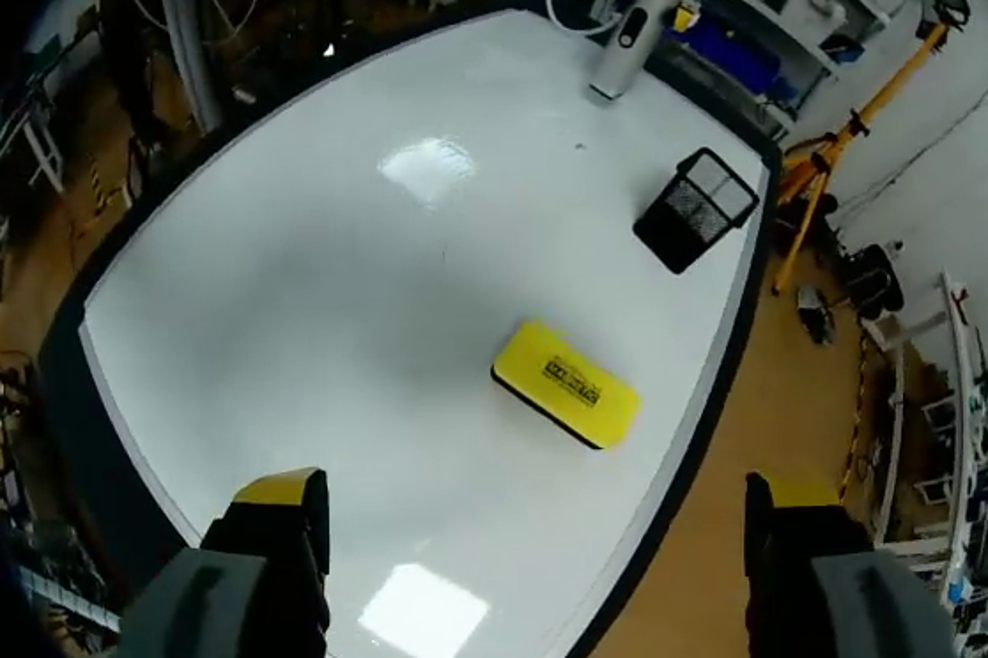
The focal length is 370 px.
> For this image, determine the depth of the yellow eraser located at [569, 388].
It's about 265 mm away.
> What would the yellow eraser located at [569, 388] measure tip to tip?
Best guess, 109 mm.
